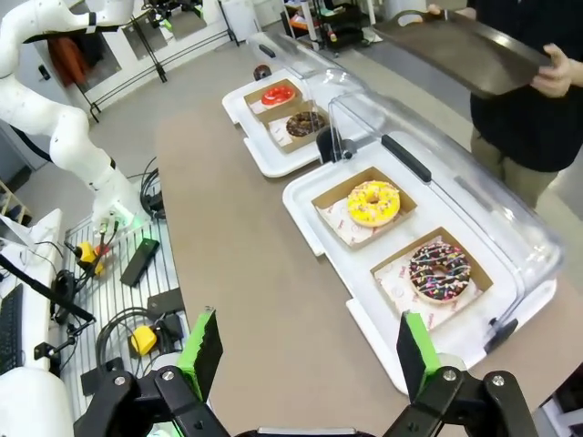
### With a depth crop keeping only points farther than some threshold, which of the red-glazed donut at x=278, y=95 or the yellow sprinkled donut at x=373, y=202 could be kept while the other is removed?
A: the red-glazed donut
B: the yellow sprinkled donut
A

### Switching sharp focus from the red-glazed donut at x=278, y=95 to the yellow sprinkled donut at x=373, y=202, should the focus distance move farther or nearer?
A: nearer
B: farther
A

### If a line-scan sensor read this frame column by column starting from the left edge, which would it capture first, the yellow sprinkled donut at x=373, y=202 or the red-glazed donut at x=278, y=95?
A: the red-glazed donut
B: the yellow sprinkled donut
A

